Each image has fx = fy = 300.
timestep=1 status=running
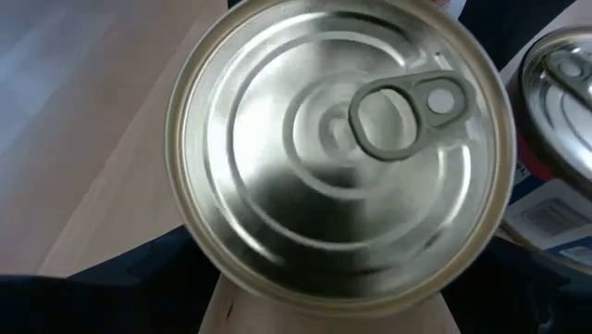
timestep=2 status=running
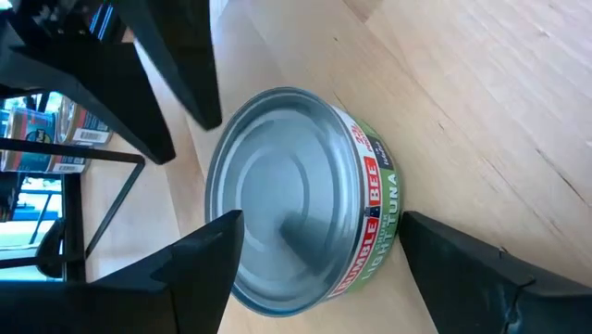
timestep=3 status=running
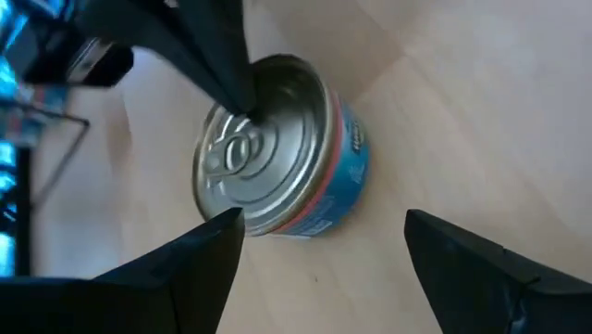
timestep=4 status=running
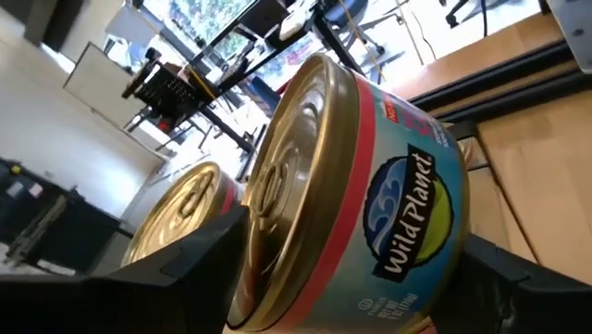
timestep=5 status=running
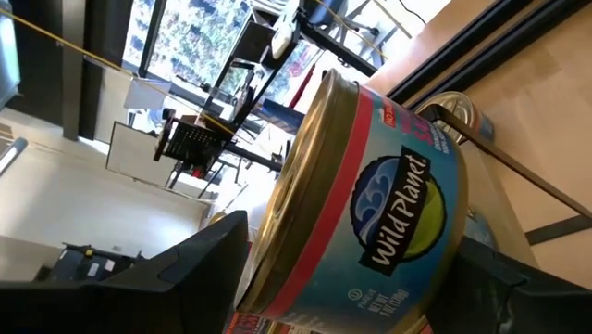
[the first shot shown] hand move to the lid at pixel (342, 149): 0 cm to the right; 4 cm up; 3 cm back
